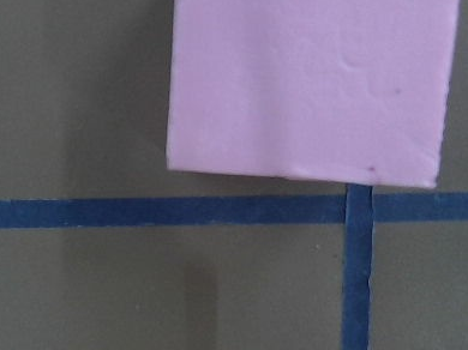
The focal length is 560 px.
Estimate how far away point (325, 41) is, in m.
0.12
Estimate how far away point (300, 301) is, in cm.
19.4
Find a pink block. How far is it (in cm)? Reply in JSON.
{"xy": [312, 49], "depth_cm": 12.3}
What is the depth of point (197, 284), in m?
0.19
